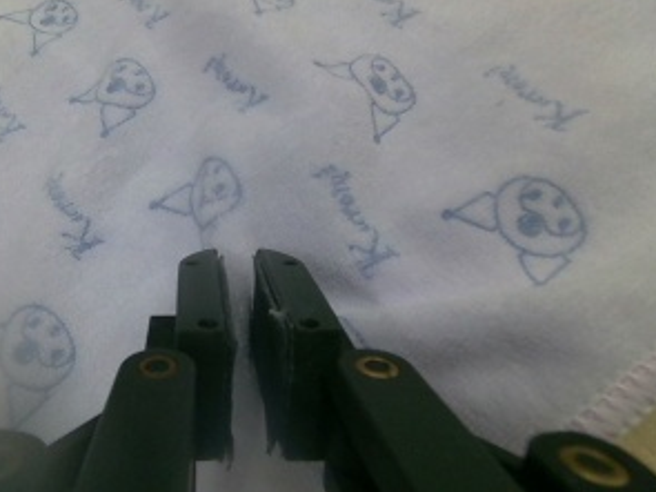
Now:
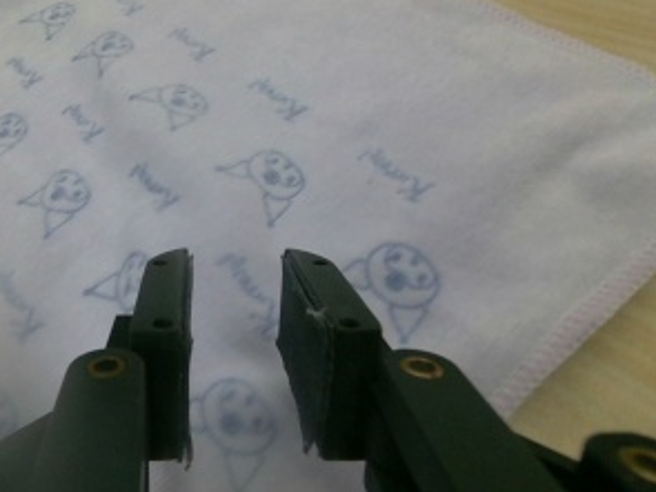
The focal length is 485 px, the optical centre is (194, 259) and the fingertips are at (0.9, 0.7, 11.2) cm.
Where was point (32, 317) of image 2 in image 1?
[88, 230]
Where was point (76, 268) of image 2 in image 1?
[141, 176]
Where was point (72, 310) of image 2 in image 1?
[136, 225]
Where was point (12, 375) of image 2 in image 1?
[65, 296]
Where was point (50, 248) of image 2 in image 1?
[108, 150]
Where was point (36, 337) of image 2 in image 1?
[94, 254]
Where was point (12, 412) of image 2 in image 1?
[67, 341]
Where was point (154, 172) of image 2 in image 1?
[235, 66]
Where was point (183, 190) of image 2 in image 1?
[273, 86]
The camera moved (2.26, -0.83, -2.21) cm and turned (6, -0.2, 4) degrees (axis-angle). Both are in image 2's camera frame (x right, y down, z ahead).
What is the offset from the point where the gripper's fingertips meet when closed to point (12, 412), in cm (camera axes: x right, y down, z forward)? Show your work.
In image 1: (67, 341)
Lens distortion: small
Corrected for the turn = (67, 341) rotated by (-6, 0.2, -4) degrees = (74, 403)
Shift in x = 74 - 12 = 62 px
Pixels from centre = 74 - 194 = -120 px
Depth = (focal length × move right - pixels from centre × move ahead) / shift = (485 × 2.26 - (-120) × (-2.21)) / 62 = (1096.1 - 265.2) / 62 = 830.9 / 62 = 13.4 cm
Right of the camera = (x - centre x) × depth / focal length = (12 - 194) × 13.4 / 485 = -5.0 cm
Down from the camera = (y - centre y) × depth / focal length = (412 - 259) × 13.4 / 485 = 4.2 cm
Offset = (right, down, depth) - fingertips = (-5.0, 4.2, 13.4) - (0.9, 0.7, 11.2) = (-5.9, 3.5, 2.2) cm
Between the fingers? no
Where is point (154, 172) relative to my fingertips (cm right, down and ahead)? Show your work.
In image 1: (235, 66)
Lens distortion: small
Corrected for the turn = (235, 66) rotated by (-6, 0.2, -4) degrees = (224, 120)
Shift in x = 224 - 154 = 70 px
Pixels from centre = 224 - 194 = 30 px
Depth = (focal length × move right - pixels from centre × move ahead) / shift = (485 × 2.26 - 30 × (-2.21)) / 70 = (1096.1 - (-66.3)) / 70 = 1162.4 / 70 = 16.6 cm
Right of the camera = (x - centre x) × depth / focal length = (154 - 194) × 16.6 / 485 = -1.4 cm
Down from the camera = (y - centre y) × depth / focal length = (172 - 259) × 16.6 / 485 = -3.0 cm
Offset = (right, down, depth) - fingertips = (-1.4, -3.0, 16.6) - (0.9, 0.7, 11.2) = (-2.3, -3.7, 5.4) cm
Between the fingers? no
